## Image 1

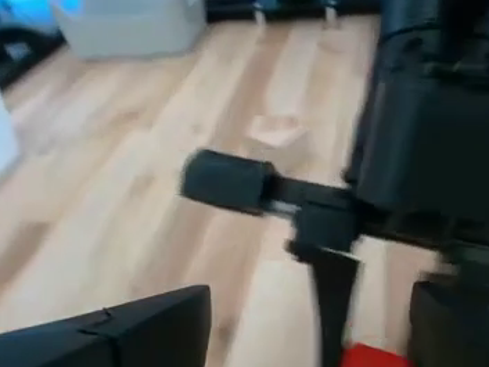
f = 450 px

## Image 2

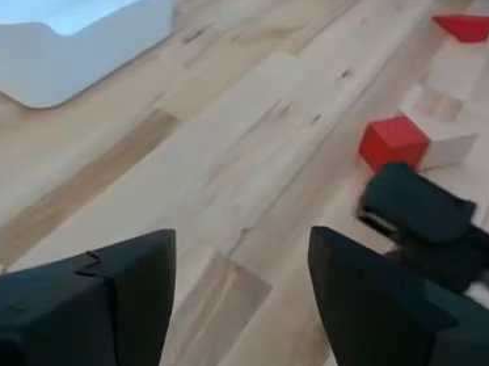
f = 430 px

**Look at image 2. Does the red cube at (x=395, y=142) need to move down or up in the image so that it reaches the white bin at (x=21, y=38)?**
Up

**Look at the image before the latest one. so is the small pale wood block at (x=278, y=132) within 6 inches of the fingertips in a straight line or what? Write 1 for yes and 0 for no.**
0

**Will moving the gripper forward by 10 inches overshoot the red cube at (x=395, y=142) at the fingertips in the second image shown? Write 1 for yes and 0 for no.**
1

